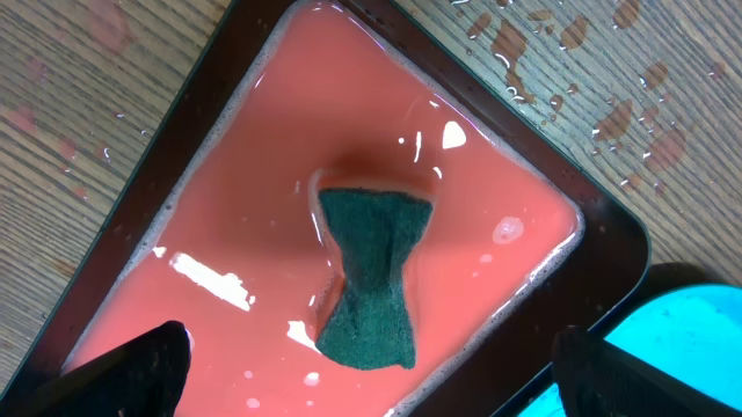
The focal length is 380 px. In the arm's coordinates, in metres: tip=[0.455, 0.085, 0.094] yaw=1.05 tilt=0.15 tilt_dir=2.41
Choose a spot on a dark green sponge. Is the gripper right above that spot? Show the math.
Dark green sponge: at (373, 278)
Where the gripper would land: (365, 239)
Error right in the image ≈ 0.003 m
Error up in the image ≈ -0.018 m
Image right, in the arm's axes = (cos(yaw), sin(yaw)) = (cos(1.05), sin(1.05)) = (0.498, 0.867)
Image up, in the arm's axes = (-sin(yaw), cos(yaw)) = (-0.867, 0.498)
Move = error right × image right + error up × image up = 0.003 × (0.498, 0.867) + (-0.018) × (-0.867, 0.498) = (0.017, -0.006) m
Target = tip + move = (0.455, 0.085) + (0.017, -0.006) = (0.472, 0.079) m
Length of the move = √(0.017² + (-0.006)²) = 0.018 m
Lined up (within 0.02 m)? 0.018 < 0.02, so yes
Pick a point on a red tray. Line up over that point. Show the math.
Red tray: at (220, 220)
Where the gripper would land: (365, 239)
Error right in the image ≈ -0.070 m
Error up in the image ≈ 0.000 m
Image right, in the arm's axes = (cos(yaw), sin(yaw)) = (cos(1.05), sin(1.05)) = (0.498, 0.867)
Image up, in the arm's axes = (-sin(yaw), cos(yaw)) = (-0.867, 0.498)
Move = error right × image right + error up × image up = -0.070 × (0.498, 0.867) + 0.000 × (-0.867, 0.498) = (-0.035, -0.061) m
Target = tip + move = (0.455, 0.085) + (-0.035, -0.061) = (0.420, 0.024) m
Length of the move = √((-0.035)² + (-0.061)²) = 0.070 m
Lined up to begin with (within 0.02 m)? 0.070 ≥ 0.02, so no
